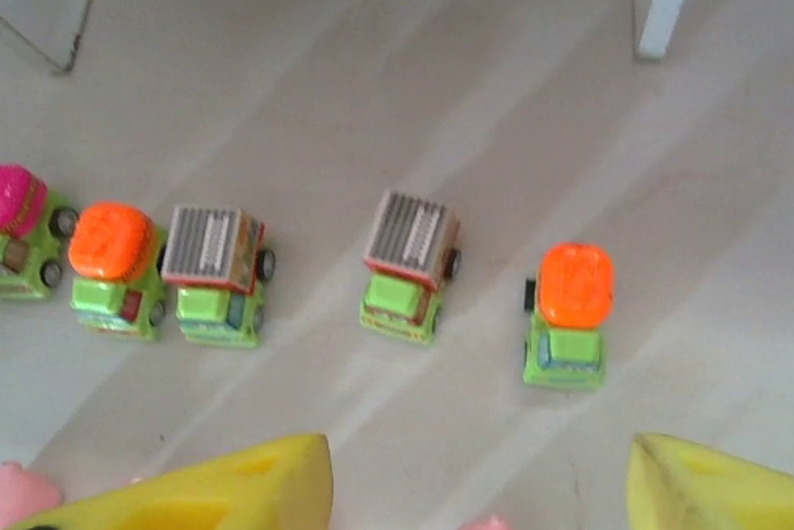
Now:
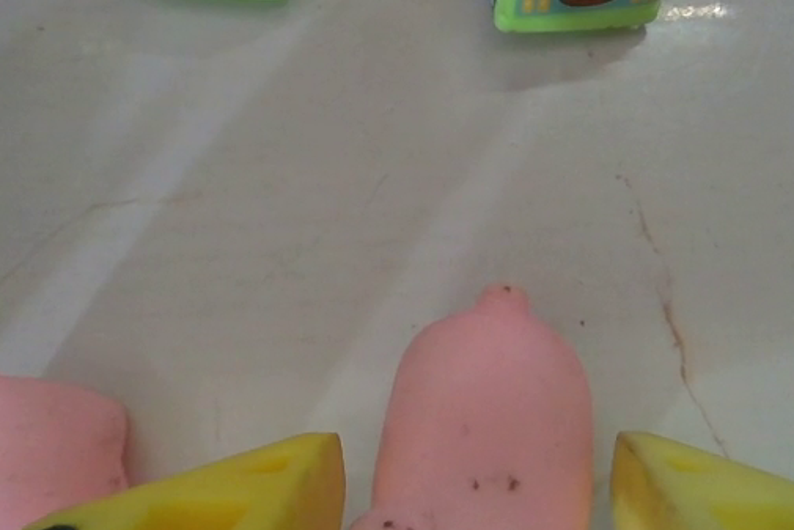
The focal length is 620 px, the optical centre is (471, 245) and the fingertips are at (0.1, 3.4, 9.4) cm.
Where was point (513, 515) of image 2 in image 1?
out of view
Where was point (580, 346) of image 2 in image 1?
out of view
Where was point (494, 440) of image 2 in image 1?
out of view
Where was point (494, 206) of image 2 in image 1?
[506, 465]
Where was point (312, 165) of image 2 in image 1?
[428, 424]
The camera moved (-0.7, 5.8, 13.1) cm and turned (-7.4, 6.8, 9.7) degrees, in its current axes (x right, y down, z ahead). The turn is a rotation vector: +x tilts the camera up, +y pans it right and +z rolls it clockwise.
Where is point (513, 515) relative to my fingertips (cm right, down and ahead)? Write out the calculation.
In image 1: out of view, so can't triangulate
Depth by eye ≈ 7.7 cm
Right of the camera = (x − centre x) × depth / focal length = (513 − 471) × 7.7 / 620 = 0.5 cm
Down from the camera = (y − centre y) × depth / focal length = (515 − 245) × 7.7 / 620 = 3.4 cm
From the fingertips = (right, down, depth) − fingertips = (0.5, 3.4, 7.7) − (0.1, 3.4, 9.4) = (0.4, 0.0, -1.7) cm
Is that point where the fingertips would close? yes
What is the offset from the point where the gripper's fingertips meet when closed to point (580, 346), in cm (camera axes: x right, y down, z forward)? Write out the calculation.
In image 1: out of view, so can't triangulate
Depth by eye ≈ 10.5 cm
Right of the camera = (x − centre x) × depth / focal length = (580 − 471) × 10.5 / 620 = 1.8 cm
Down from the camera = (y − centre y) × depth / focal length = (346 − 245) × 10.5 / 620 = 1.7 cm
From the fingertips = (right, down, depth) − fingertips = (1.8, 1.7, 10.5) − (0.1, 3.4, 9.4) = (1.7, -1.7, 1.1) cm
Is that point where the fingertips would close? no
